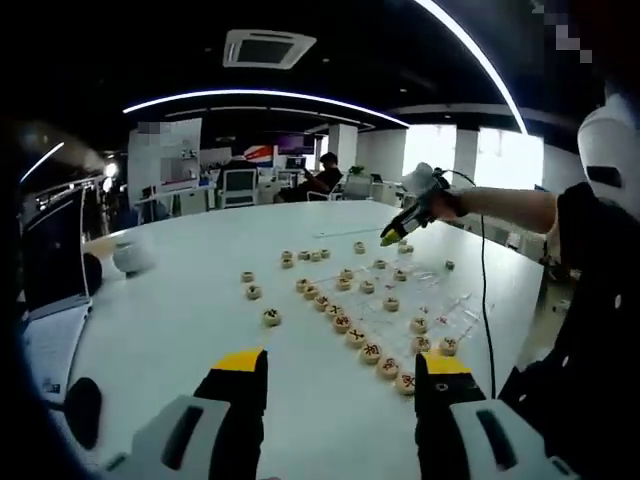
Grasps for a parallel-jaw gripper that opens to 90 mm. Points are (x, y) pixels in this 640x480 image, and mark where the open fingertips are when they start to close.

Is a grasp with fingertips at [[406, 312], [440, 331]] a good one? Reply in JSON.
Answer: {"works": false, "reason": "slips"}

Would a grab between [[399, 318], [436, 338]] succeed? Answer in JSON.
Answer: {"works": true}

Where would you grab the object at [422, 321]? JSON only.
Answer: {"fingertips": [[403, 321], [432, 332]]}

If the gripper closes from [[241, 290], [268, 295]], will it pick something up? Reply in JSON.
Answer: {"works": true}

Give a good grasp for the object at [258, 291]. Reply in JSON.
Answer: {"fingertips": [[241, 295], [267, 291]]}

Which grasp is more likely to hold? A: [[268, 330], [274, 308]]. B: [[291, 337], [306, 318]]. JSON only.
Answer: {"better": "A", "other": "misses"}

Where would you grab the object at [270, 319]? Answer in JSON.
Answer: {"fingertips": [[256, 320], [287, 317]]}

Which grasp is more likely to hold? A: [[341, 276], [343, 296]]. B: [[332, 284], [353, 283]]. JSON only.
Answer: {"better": "B", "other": "blocked"}

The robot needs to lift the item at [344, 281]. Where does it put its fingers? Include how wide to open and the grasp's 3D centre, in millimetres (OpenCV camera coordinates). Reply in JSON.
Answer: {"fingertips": [[331, 284], [355, 286]], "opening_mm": 44, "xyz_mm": [15, 49, 376]}

